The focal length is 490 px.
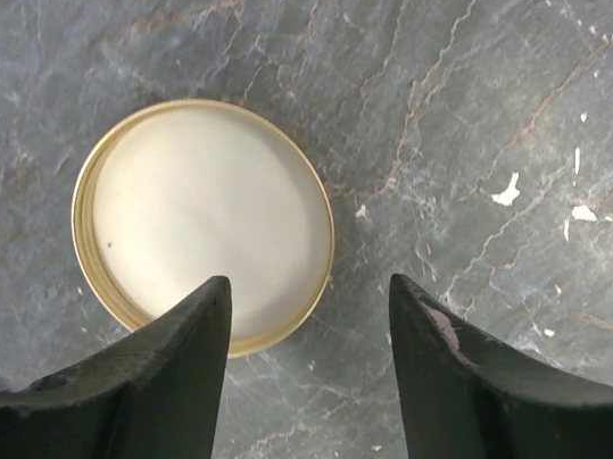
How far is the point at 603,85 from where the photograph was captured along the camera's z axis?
142mm

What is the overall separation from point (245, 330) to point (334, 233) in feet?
0.156

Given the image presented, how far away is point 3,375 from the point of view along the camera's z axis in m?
0.193

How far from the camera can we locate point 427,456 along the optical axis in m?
0.096

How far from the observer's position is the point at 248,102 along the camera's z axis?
0.154 m

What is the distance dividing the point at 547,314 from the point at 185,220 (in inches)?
4.95

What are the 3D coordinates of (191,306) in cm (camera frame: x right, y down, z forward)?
(-2.6, 1.8, 11.4)

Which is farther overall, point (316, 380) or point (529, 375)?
point (316, 380)

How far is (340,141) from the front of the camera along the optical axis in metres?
0.155

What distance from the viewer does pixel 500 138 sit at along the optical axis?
150mm

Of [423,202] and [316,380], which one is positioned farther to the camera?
[316,380]

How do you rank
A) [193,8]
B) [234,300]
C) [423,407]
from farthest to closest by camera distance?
[234,300] → [193,8] → [423,407]

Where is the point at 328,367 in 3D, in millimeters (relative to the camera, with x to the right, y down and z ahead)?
(8, 50, 178)

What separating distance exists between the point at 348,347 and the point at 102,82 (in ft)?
0.397

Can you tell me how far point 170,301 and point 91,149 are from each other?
2.29 inches

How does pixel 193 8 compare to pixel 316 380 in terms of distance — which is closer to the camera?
pixel 193 8

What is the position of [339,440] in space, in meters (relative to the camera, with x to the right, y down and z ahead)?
(0.013, 0.080, 0.187)

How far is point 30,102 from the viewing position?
6.34 inches

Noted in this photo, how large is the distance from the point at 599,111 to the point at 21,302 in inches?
8.16

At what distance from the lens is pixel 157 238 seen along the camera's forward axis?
0.550ft

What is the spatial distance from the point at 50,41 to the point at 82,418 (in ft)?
0.467

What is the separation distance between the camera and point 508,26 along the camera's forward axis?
141 mm

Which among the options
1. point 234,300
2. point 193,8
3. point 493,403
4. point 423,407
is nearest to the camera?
point 493,403
